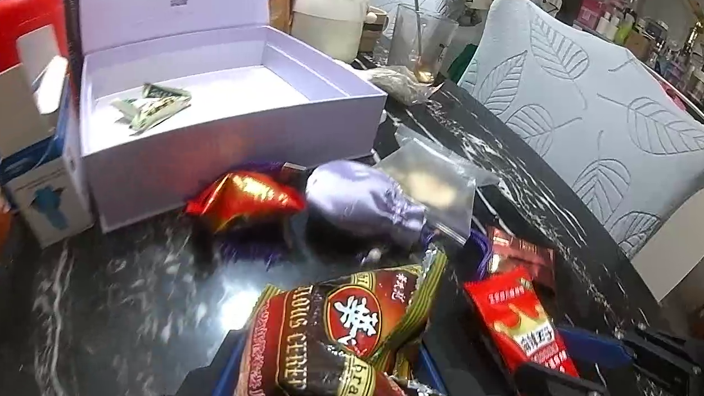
Query: Actual length of the lilac satin pouch at <357, 198>, please.
(1) 0.015 meters
(2) 0.026 meters
(3) 0.077 meters
(4) 0.045 meters
Result: 3
Query: Range to the lilac satin pouch at <357, 198>?
(1) 0.089 meters
(2) 0.132 meters
(3) 0.195 meters
Result: 3
